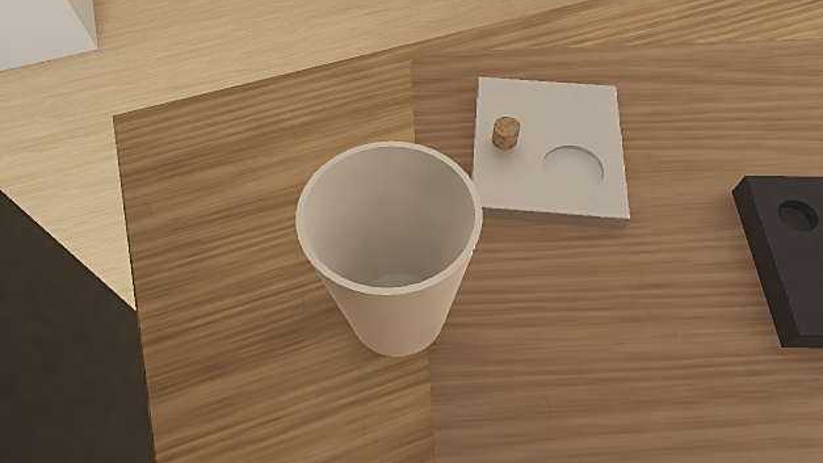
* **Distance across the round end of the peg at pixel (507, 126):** 0.017 metres
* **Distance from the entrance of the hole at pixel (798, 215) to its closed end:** 0.008 metres
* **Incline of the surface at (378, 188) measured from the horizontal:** 83 deg
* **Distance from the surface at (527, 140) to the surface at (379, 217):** 0.136 metres
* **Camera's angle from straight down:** 33 deg
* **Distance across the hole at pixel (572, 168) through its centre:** 0.040 metres
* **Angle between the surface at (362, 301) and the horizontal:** 83 deg
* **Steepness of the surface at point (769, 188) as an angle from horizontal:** 0 deg
